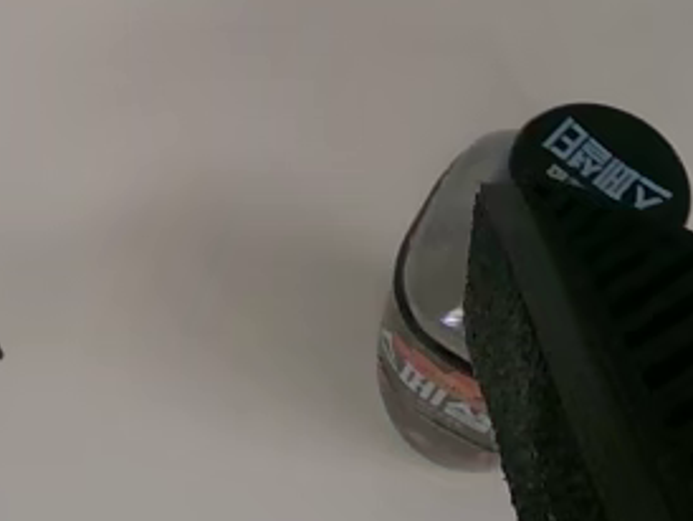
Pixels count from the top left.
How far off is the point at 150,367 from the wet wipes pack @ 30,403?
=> I can't find the wet wipes pack in this picture.
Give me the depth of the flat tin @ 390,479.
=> This photo doesn't show any flat tin.
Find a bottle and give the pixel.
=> 436,309
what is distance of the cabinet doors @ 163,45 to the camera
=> I don't see the cabinet doors anywhere in the frame.
